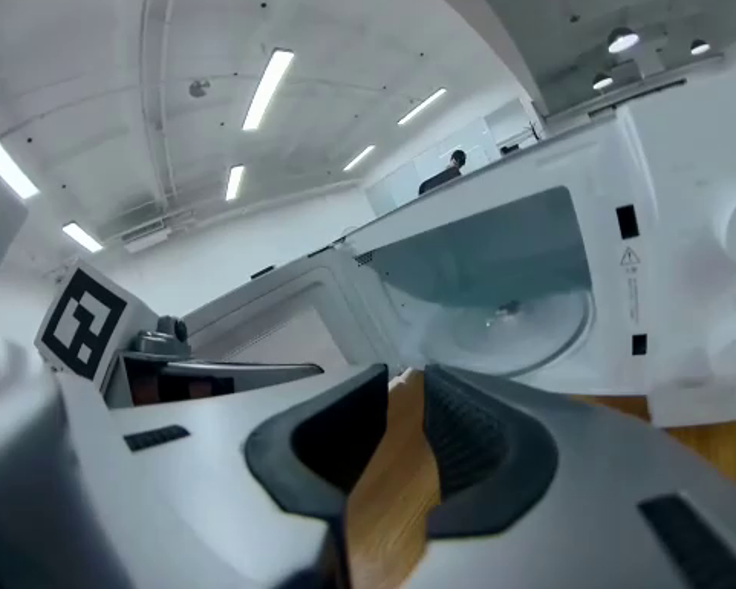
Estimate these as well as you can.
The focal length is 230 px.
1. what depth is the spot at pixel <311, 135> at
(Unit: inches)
144.8 in
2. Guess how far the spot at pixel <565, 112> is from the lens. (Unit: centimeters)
284.6 cm
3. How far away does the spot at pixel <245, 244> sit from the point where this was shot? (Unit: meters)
4.409 m
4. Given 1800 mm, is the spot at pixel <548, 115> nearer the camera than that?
no
